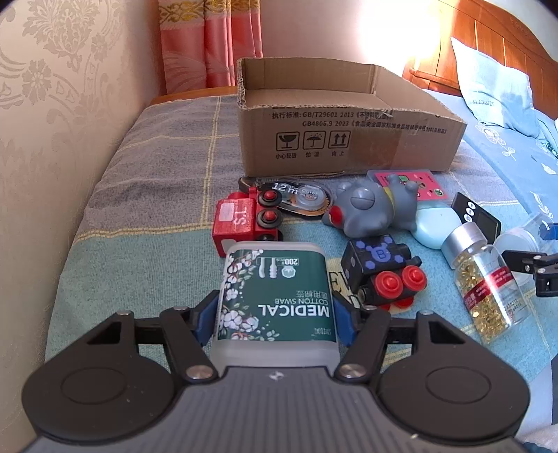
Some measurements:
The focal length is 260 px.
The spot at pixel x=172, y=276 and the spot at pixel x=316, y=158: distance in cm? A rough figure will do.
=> 16cm.
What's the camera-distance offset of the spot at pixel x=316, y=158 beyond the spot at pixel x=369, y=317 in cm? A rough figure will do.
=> 15cm.
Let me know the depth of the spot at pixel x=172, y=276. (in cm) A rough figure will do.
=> 18cm.
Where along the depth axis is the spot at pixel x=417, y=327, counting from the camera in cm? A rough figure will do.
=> 8cm.
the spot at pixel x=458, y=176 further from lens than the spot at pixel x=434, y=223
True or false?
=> True.
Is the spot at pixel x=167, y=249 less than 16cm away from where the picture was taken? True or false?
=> False.
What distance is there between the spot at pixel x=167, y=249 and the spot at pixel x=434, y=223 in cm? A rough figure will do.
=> 23cm.
